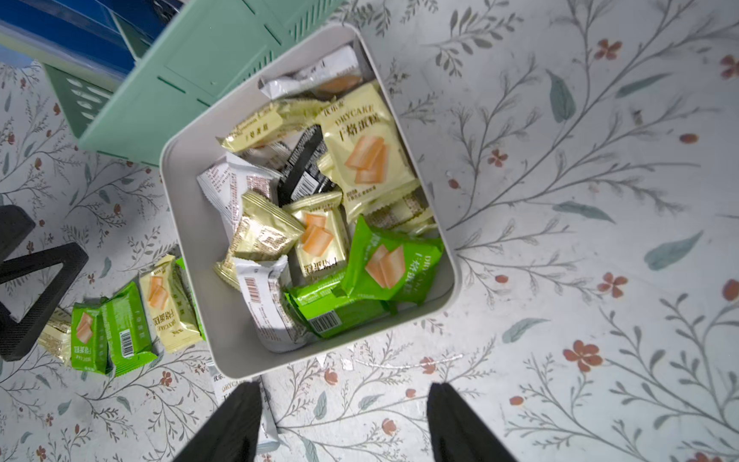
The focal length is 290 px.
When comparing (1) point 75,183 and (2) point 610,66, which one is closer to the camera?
(2) point 610,66

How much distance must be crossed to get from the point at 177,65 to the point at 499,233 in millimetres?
263

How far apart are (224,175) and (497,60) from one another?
23.3 centimetres

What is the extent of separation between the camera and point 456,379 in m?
0.22

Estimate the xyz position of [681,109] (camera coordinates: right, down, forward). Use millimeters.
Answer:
(189, -69, 191)

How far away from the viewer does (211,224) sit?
9.97 inches

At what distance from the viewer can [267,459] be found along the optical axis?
0.26m

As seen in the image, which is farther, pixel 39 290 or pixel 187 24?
pixel 39 290

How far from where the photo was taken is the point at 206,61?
215 millimetres

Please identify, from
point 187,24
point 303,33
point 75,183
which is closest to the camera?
point 187,24

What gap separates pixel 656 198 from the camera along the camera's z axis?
7.59 inches

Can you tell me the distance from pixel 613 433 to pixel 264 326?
25.1 cm

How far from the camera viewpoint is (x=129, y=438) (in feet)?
0.97

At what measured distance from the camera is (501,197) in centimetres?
21.4

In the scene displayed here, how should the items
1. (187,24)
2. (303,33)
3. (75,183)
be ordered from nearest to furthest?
(187,24) < (303,33) < (75,183)

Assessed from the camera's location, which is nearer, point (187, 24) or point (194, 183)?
point (187, 24)

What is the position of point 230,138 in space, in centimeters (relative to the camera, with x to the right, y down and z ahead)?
(-11.0, -6.7, 21.8)

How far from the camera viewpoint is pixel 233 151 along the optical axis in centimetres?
22.2

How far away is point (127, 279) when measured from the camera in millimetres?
307

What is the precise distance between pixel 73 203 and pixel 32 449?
12.22 inches

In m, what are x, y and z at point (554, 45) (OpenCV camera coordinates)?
(0.126, -0.119, 0.209)

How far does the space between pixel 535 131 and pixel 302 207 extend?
0.18 meters

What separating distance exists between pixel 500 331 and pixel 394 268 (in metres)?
0.09
